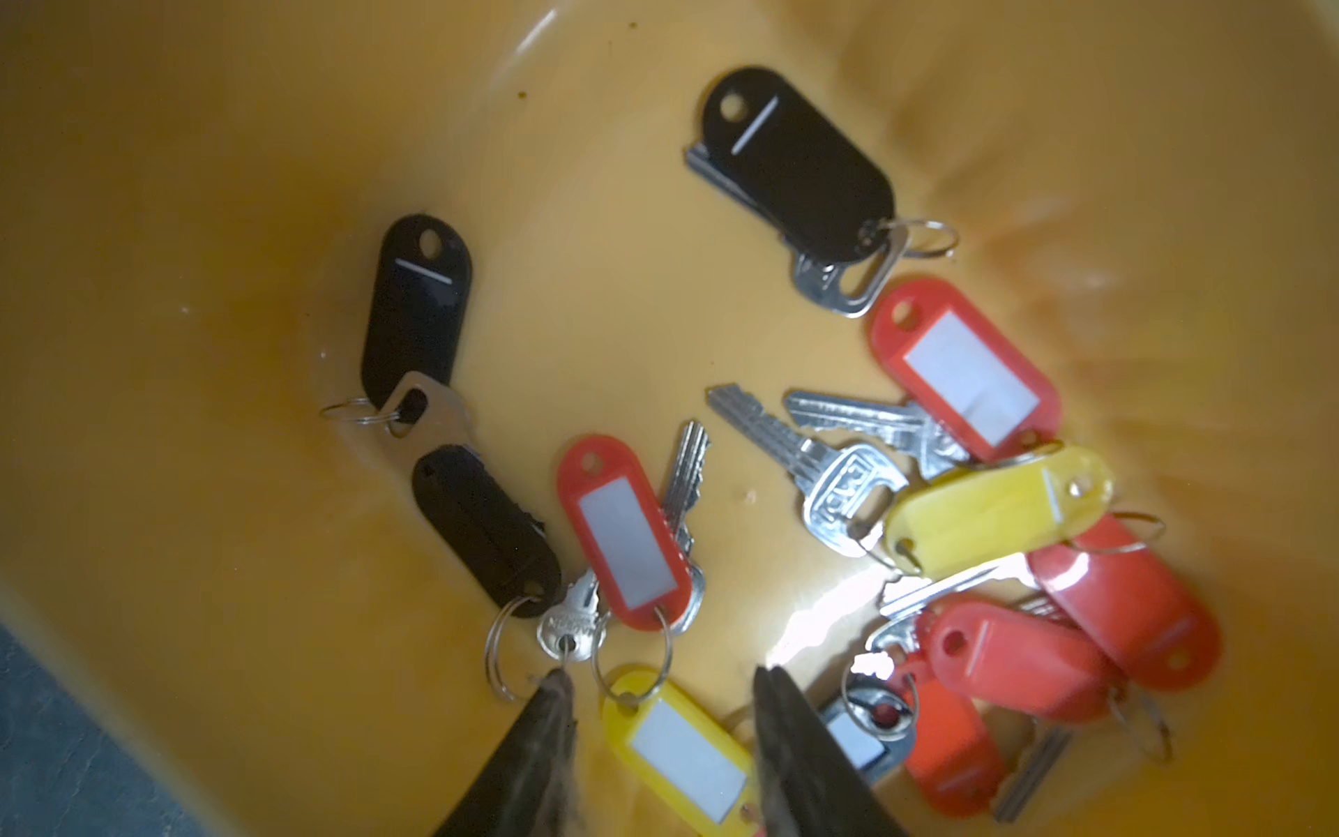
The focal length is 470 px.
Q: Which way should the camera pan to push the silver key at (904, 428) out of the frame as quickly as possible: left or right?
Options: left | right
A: left
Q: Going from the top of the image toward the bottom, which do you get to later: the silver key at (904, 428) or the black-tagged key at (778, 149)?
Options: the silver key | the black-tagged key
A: the silver key
